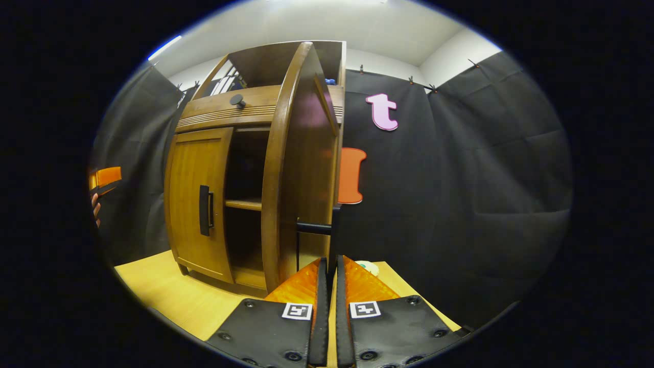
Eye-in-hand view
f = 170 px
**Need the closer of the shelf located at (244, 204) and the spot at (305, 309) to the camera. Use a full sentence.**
Between the shelf located at (244, 204) and the spot at (305, 309), the one that comes first in depth is the spot at (305, 309).

